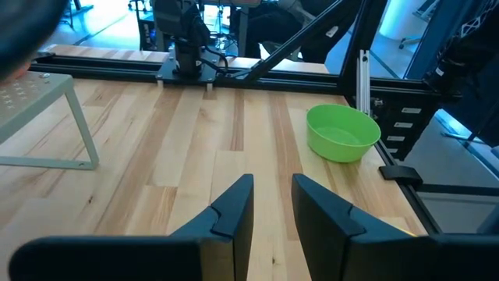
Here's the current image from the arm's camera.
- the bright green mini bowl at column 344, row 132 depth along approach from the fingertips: 345mm.
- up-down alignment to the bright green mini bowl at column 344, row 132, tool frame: Down: 84mm.
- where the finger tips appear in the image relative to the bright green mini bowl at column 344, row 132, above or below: Below.
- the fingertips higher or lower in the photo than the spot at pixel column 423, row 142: Lower.
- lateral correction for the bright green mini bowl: Right.
